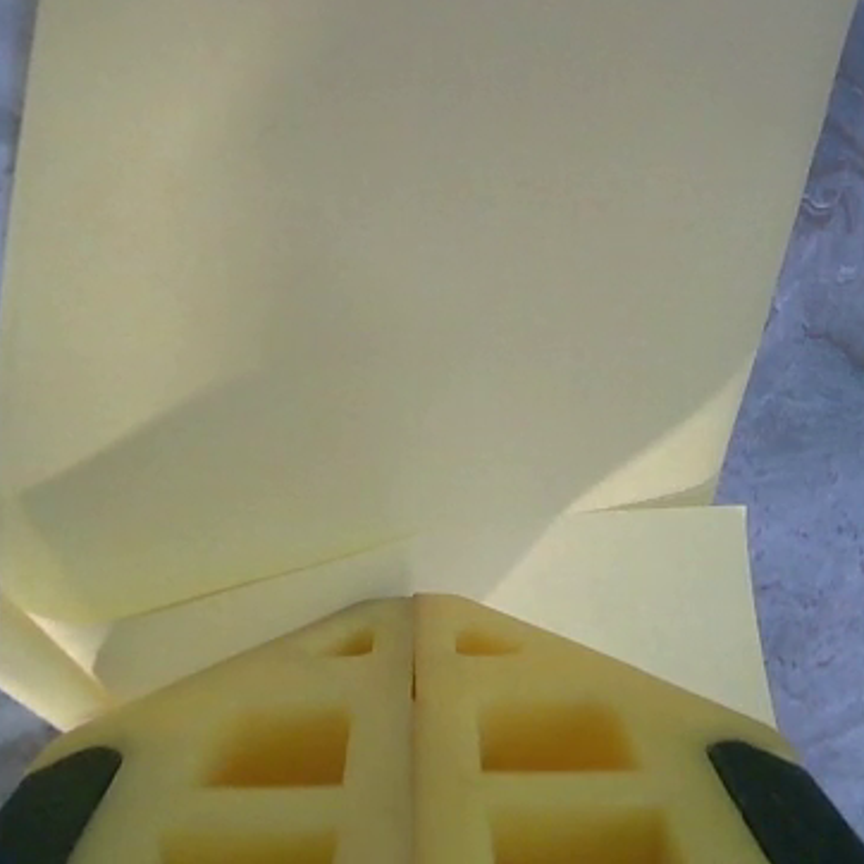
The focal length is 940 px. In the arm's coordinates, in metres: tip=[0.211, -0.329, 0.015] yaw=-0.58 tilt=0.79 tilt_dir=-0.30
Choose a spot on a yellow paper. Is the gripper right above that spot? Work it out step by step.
Yellow paper: at (440, 29)
Where the gripper would land: (393, 640)
Error right in the image ≈ 0.005 m
Error up in the image ≈ 0.060 m
Image right, in the arm's axes = (cos(yaw), sin(yaw)) = (cos(-0.58), sin(-0.58)) = (0.836, -0.548)
Image up, in the arm's axes = (-sin(yaw), cos(yaw)) = (0.548, 0.836)
Move = error right × image right + error up × image up = 0.005 × (0.836, -0.548) + 0.060 × (0.548, 0.836) = (0.037, 0.047) m
New position = tip + move = (0.211, -0.329) + (0.037, 0.047) = (0.248, -0.282) m
Length of the move = √(0.037² + 0.047²) = 0.060 m
Lined up (within 0.02 m)? 0.060 ≥ 0.02, so no
